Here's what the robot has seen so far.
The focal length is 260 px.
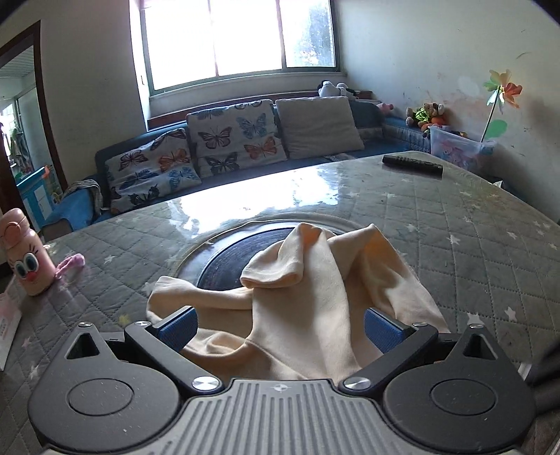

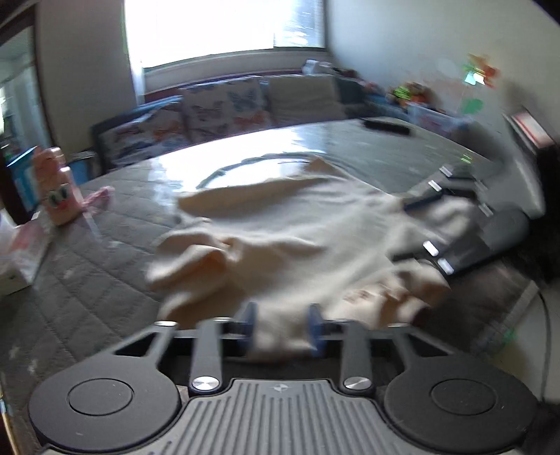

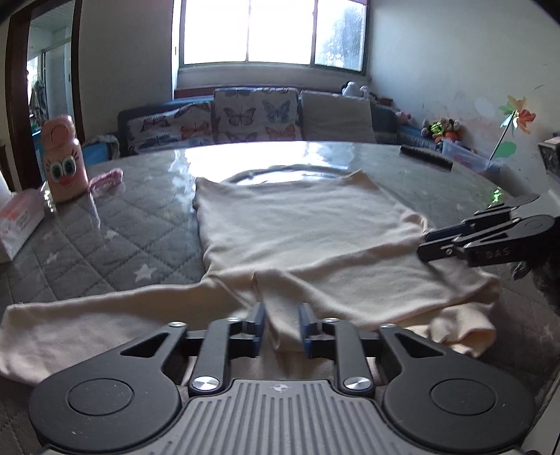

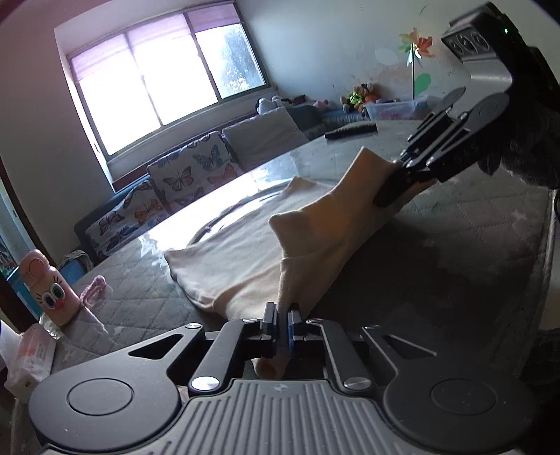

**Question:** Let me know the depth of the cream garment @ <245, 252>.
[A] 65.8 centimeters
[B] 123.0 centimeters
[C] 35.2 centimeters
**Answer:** C

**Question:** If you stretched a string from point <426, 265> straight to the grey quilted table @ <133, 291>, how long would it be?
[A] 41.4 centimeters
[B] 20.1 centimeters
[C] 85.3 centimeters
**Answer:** A

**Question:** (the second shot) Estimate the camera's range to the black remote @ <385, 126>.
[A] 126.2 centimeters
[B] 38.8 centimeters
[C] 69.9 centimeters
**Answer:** C

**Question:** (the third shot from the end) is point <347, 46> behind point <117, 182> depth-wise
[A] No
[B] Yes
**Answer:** B

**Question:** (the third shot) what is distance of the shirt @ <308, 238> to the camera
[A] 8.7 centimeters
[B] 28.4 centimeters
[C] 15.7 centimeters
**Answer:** B

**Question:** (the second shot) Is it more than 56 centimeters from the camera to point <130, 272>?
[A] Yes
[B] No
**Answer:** B

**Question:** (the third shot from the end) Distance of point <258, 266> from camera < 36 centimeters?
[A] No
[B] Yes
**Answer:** B

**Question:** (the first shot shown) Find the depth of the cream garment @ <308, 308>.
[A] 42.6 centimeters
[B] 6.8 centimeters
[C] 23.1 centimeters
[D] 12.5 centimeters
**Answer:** C

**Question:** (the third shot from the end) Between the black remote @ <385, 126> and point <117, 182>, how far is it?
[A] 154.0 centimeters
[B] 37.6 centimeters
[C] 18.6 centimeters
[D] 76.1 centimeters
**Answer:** D

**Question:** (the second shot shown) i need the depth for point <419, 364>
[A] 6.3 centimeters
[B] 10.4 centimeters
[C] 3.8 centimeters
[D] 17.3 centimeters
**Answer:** A

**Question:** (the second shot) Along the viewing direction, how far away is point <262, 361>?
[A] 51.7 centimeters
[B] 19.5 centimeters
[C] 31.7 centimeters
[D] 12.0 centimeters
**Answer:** B

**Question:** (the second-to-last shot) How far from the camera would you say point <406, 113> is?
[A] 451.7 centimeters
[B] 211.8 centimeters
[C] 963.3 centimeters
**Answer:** B

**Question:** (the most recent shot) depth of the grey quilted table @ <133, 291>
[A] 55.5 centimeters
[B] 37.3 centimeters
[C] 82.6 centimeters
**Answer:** B

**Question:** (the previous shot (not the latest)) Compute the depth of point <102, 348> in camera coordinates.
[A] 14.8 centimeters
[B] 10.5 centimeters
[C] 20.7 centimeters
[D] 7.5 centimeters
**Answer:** A

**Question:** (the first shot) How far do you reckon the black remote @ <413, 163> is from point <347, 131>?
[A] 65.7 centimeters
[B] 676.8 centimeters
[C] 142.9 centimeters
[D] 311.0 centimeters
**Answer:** C

